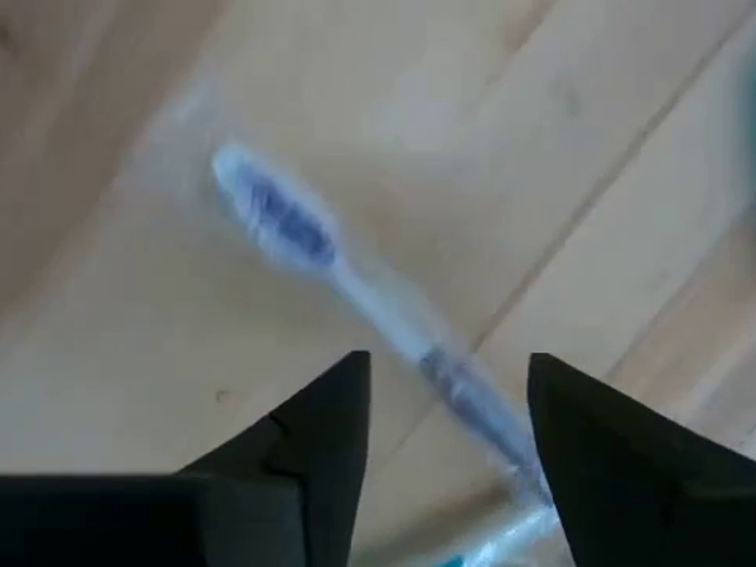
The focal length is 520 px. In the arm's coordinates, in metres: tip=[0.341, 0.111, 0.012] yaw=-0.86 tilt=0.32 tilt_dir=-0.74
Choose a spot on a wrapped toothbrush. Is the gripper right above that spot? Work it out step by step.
Wrapped toothbrush: at (355, 300)
Going straight down, the gripper lands at: (413, 329)
Offset right in the picture ~ -0.015 m
Offset up in the picture ~ 0.010 m
Picture right, in the arm's axes = (cos(yaw), sin(yaw)) = (cos(-0.86), sin(-0.86)) = (0.652, -0.758)
Picture up, in the arm's axes = (-sin(yaw), cos(yaw)) = (0.758, 0.652)
Move = offset right * picture right + offset up * picture up = -0.015 * (0.652, -0.758) + 0.010 * (0.758, 0.652) = (-0.002, 0.018) m
Goal = tip + move = (0.341, 0.111) + (-0.002, 0.018) = (0.339, 0.129) m
Length of the move = sqrt((-0.002)**2 + 0.018**2) = 0.018 m
Lined up (within 0.02 m)? 0.018 < 0.02, so yes
